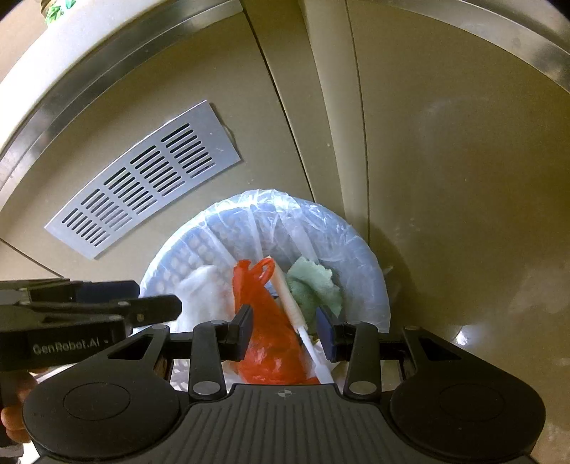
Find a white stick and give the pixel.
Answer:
(292, 307)

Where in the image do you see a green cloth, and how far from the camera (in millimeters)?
(314,282), 288 millimeters

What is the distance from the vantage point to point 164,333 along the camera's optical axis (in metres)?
0.082

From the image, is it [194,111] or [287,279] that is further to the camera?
[287,279]

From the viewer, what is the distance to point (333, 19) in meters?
0.132

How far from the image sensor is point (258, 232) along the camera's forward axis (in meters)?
0.291

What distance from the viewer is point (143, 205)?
0.257m

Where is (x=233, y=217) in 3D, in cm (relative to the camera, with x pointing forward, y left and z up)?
(27.5, 5.1, 3.1)

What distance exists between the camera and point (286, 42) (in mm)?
180

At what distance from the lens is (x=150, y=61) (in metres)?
0.150

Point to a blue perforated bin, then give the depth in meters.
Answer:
(167,264), 0.273 meters

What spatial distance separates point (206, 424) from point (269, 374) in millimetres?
220

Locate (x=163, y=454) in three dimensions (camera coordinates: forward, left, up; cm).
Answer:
(3.4, 2.2, -3.8)

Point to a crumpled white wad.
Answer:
(203,289)

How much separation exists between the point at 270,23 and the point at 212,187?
17.9 centimetres

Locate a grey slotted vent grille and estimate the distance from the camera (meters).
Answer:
(143, 185), 0.237 meters

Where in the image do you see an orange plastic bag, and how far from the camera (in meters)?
(271,321), 0.260 meters

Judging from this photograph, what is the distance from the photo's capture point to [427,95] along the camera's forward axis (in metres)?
0.107

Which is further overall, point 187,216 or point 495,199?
point 187,216

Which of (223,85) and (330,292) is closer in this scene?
(223,85)

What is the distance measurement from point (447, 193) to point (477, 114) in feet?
0.209

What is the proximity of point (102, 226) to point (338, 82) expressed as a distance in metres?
0.280

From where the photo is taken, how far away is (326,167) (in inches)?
12.72
